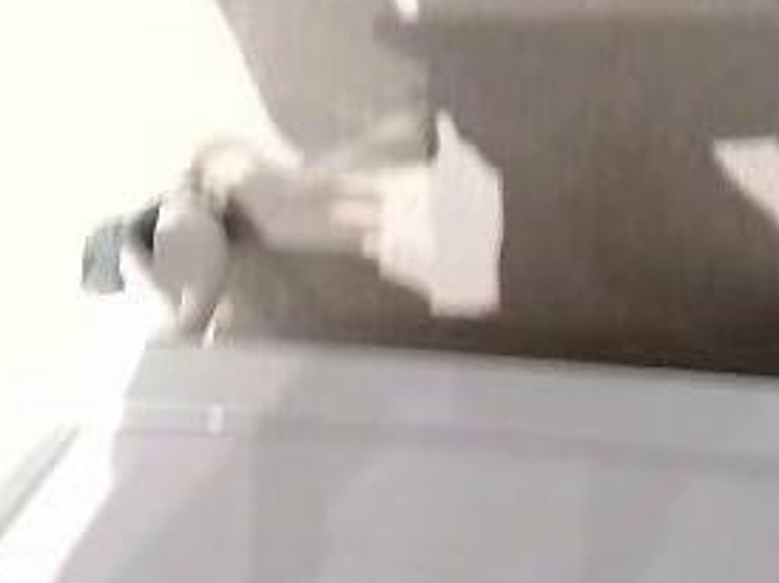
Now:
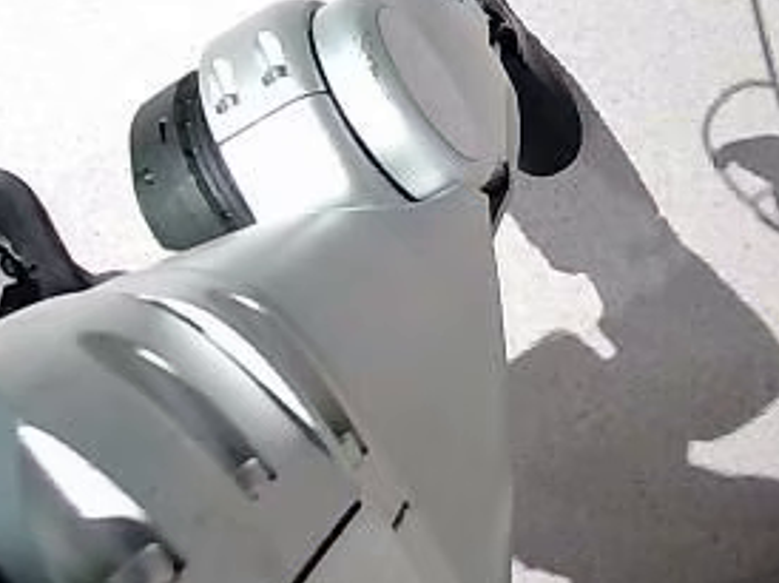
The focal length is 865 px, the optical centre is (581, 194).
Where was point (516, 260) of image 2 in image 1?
out of view
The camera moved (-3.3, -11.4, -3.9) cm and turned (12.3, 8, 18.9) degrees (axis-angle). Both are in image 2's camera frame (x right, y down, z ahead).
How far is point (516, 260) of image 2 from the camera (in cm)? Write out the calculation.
Same point in image 1: out of view, so can't triangulate
Depth by eye ≈ 72.0 cm
